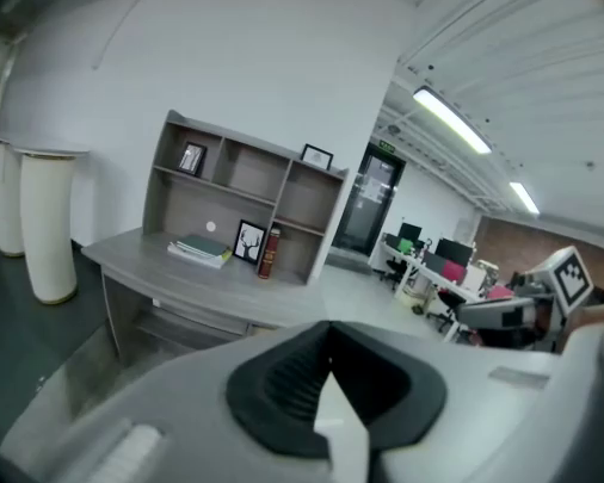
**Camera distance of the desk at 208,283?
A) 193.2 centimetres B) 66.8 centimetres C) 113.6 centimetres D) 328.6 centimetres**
B

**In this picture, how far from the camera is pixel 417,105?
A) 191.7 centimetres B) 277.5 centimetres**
A

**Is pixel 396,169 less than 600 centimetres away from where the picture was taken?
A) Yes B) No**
A

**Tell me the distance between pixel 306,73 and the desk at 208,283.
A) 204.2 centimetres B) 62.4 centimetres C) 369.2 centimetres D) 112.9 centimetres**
D

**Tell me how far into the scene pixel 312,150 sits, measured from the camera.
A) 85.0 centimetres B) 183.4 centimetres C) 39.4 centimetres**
A

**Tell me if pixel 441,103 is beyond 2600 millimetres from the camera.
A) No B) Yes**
A

